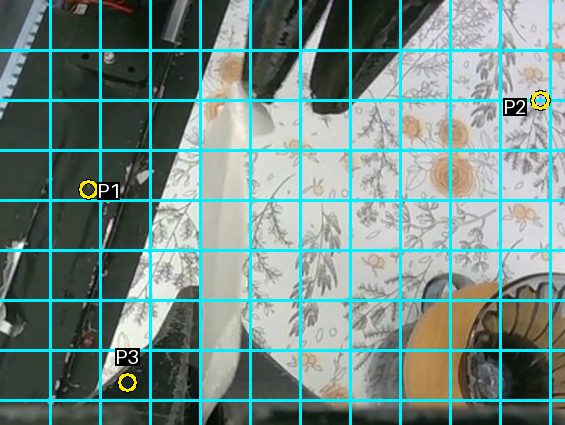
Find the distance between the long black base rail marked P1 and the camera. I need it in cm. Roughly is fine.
about 45cm
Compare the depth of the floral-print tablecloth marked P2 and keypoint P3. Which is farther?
the floral-print tablecloth marked P2
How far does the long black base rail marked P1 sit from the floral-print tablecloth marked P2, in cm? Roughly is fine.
about 42cm
